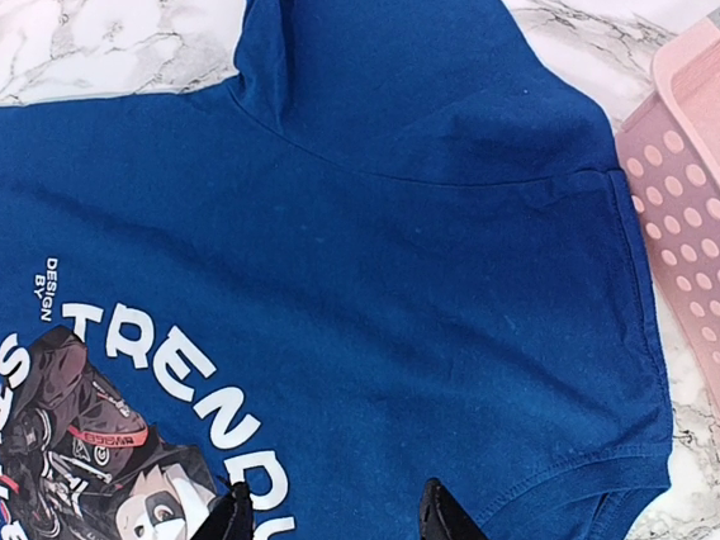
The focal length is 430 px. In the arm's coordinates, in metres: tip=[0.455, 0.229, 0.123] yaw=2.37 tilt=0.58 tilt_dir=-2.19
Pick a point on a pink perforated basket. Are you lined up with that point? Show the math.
Pink perforated basket: at (676, 141)
Where the gripper would land: (354, 426)
Offset right in the image ≈ 0.124 m
Offset up in the image ≈ 0.102 m
Image right, in the arm's axes = (cos(yaw), sin(yaw)) = (cos(2.37), sin(2.37)) = (-0.717, 0.697)
Image up, in the arm's axes = (-sin(yaw), cos(yaw)) = (-0.697, -0.717)
Move = offset right × image right + offset up × image up = 0.124 × (-0.717, 0.697) + 0.102 × (-0.697, -0.717) = (-0.160, 0.013) m
Goal = tip + move = (0.455, 0.229) + (-0.160, 0.013) = (0.295, 0.242) m
Distance to move = √((-0.160)² + 0.013²) = 0.161 m
Lined up (within 0.02 m)? 0.161 ≥ 0.02, so no
